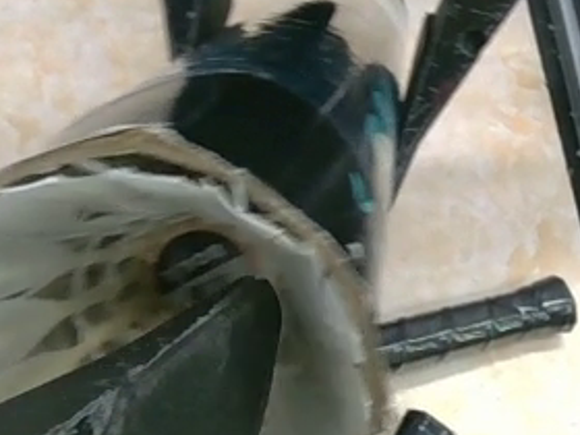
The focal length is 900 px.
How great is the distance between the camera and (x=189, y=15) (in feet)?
0.945

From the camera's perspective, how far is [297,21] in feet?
0.959

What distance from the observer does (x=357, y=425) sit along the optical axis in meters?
0.131

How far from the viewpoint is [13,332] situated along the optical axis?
0.469 feet

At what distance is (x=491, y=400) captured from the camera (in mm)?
450

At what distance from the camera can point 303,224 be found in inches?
4.78

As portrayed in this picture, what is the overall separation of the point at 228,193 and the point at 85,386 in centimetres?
3.0

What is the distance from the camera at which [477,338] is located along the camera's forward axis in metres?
0.443

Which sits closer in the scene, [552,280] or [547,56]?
[552,280]

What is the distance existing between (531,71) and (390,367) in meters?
0.235

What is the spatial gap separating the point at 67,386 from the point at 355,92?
0.431 ft

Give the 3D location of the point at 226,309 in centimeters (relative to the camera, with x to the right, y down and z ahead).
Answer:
(-0.8, 1.3, 13.5)

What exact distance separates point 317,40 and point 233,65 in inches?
2.76

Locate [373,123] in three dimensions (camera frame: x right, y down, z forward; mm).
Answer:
(21, -23, 223)

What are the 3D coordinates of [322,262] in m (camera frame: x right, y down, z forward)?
(0.005, 0.006, 0.122)

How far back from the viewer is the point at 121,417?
10.0cm

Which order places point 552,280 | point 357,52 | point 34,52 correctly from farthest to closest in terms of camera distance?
point 34,52 > point 552,280 > point 357,52

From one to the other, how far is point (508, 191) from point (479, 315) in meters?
0.101

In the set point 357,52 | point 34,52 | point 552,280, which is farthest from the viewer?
point 34,52

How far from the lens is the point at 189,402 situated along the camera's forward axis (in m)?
0.117

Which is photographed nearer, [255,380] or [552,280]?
[255,380]

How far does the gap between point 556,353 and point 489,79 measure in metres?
0.187
